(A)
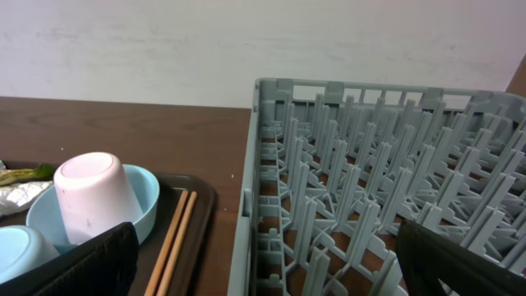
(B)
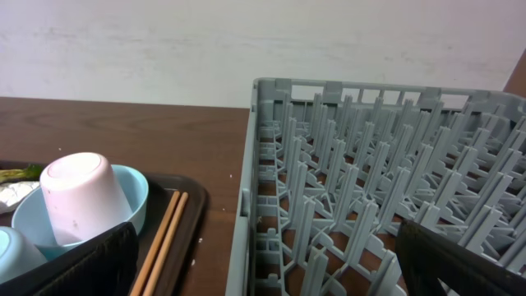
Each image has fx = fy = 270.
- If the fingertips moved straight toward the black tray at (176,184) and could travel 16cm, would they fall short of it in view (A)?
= Yes
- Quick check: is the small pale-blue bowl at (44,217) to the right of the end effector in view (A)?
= No
